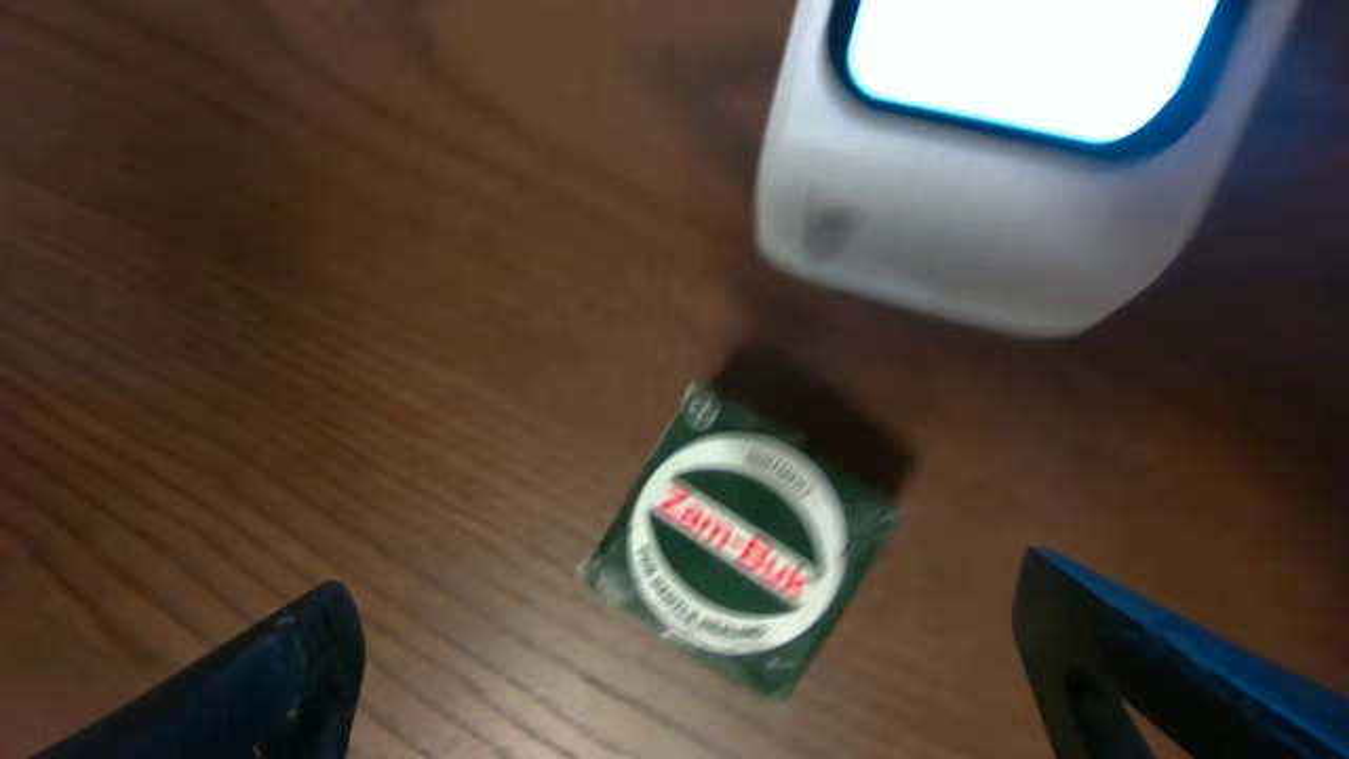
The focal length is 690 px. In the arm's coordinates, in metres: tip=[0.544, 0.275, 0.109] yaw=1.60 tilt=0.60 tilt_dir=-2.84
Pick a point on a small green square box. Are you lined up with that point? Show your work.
Small green square box: at (749, 536)
Spot straight below the gripper: (728, 560)
Offset right in the picture ≈ 0.005 m
Offset up in the picture ≈ 0.006 m
Picture right, in the arm's axes = (cos(yaw), sin(yaw)) = (cos(1.60), sin(1.60)) = (-0.029, 1.000)
Picture up, in the arm's axes = (-sin(yaw), cos(yaw)) = (-1.000, -0.029)
Move = offset right · picture right + offset up · picture up = 0.005 · (-0.029, 1.000) + 0.006 · (-1.000, -0.029) = (-0.006, 0.005) m
Target = tip + move = (0.544, 0.275) + (-0.006, 0.005) = (0.538, 0.280) m
Length of the move = √((-0.006)² + 0.005²) = 0.008 m
Lined up (within 0.02 m)? 0.008 < 0.02, so yes
